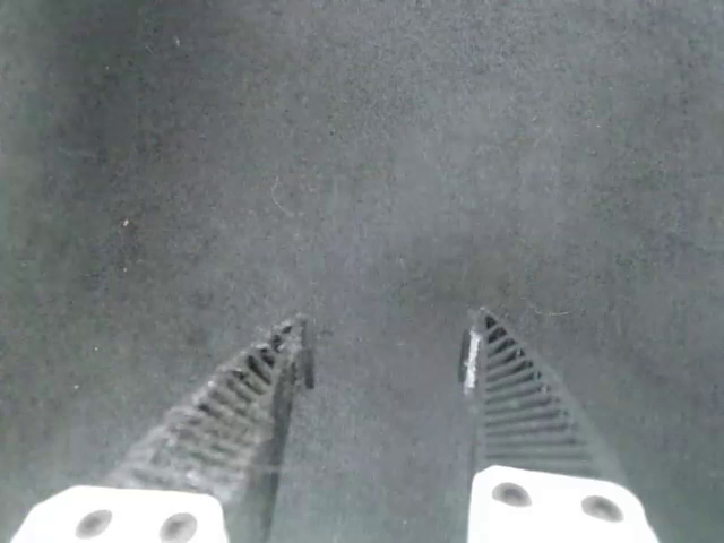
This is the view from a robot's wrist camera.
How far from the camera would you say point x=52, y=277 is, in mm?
170 millimeters

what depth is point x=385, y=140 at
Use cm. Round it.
18 centimeters

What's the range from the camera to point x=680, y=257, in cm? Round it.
18 centimeters

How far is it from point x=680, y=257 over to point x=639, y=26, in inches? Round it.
3 inches

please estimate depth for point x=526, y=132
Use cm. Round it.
18 centimeters

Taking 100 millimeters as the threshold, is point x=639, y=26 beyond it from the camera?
Yes

